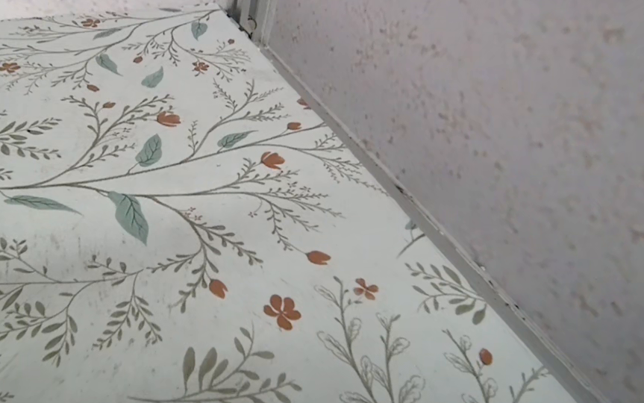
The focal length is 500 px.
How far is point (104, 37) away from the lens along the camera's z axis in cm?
37.3

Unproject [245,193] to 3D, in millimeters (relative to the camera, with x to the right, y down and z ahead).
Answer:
(-45, -4, 287)

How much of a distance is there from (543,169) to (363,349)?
0.512 feet

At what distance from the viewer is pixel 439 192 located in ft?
1.27

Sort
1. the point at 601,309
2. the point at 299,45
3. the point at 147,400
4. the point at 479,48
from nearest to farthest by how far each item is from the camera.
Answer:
the point at 147,400 → the point at 601,309 → the point at 479,48 → the point at 299,45

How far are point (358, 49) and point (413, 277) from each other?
0.21m

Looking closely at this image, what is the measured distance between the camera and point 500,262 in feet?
1.18

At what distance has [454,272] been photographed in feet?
0.94

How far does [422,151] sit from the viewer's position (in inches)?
15.39

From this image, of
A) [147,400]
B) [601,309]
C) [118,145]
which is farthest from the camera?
[601,309]

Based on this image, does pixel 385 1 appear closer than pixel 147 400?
No

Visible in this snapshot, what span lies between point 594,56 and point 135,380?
0.27 m

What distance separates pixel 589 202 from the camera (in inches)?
12.20

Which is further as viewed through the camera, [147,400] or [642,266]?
[642,266]

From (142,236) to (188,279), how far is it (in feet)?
0.11

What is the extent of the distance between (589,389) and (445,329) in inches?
4.60

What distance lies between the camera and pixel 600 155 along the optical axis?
30.0cm

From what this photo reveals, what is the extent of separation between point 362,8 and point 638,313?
25.2 cm

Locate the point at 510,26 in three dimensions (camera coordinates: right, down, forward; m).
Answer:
(0.102, -0.095, 0.322)

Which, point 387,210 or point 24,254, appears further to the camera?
point 387,210

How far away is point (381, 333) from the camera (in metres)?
0.25

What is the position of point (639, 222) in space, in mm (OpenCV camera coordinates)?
(147, 8, 293)

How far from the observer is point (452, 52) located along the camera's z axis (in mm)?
355
